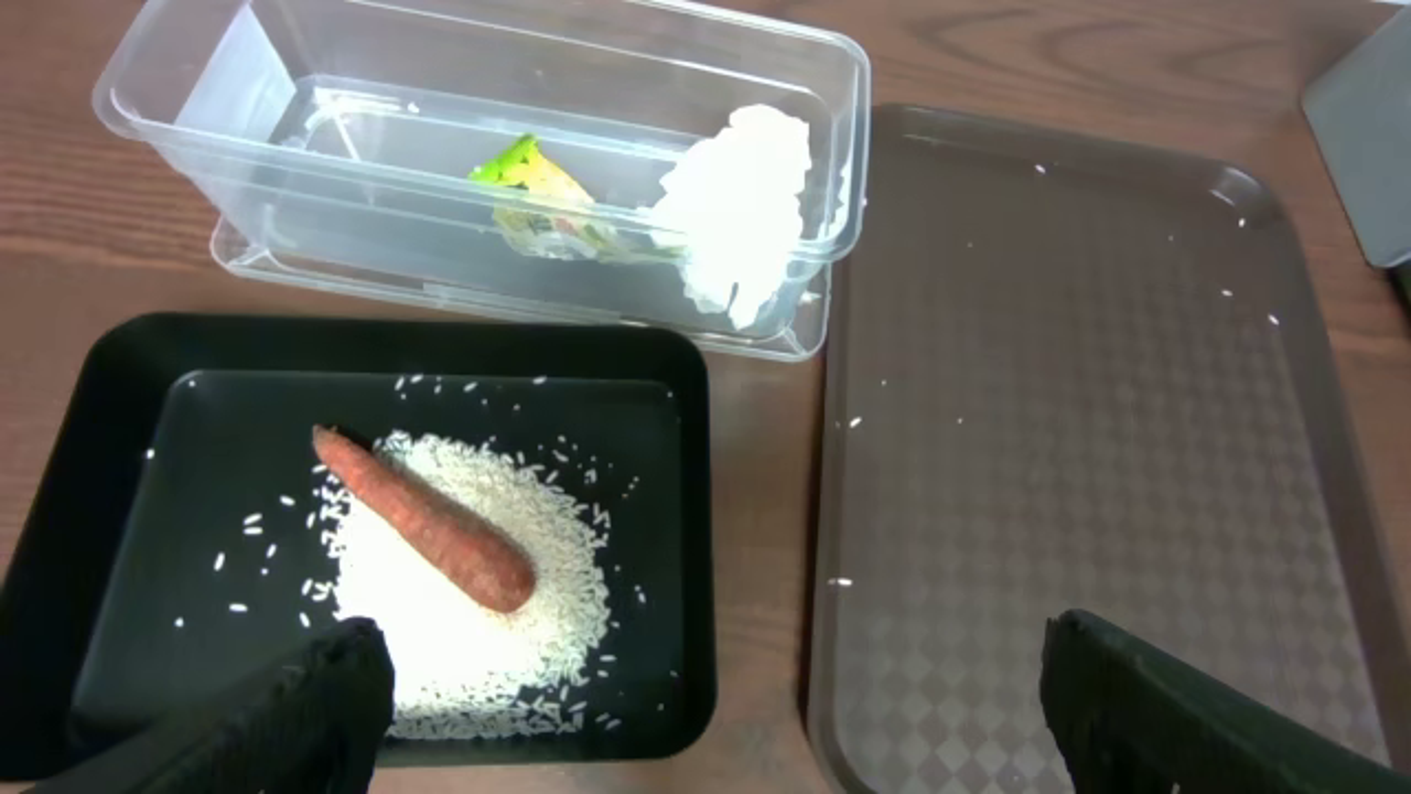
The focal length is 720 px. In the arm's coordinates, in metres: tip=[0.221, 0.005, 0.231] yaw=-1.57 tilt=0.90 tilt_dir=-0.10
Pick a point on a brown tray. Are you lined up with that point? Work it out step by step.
Brown tray: at (1090, 455)
Where the gripper would land if lowered straight down: (637, 705)
Error right in the picture: about 0.235 m
Error up in the picture: about 0.126 m
Picture right, in the arm's axes = (cos(yaw), sin(yaw)) = (cos(-1.57), sin(-1.57)) = (0.001, -1.000)
Picture up, in the arm's axes = (-sin(yaw), cos(yaw)) = (1.000, 0.001)
Move = error right * picture right + error up * picture up = 0.235 * (0.001, -1.000) + 0.126 * (1.000, 0.001) = (0.126, -0.235) m
Target = tip + move = (0.221, 0.005) + (0.126, -0.235) = (0.347, -0.230) m
Length of the move = sqrt(0.126^2 + (-0.235)^2) = 0.267 m
Lined up (within 0.02 m)? 0.267 >= 0.02, so no
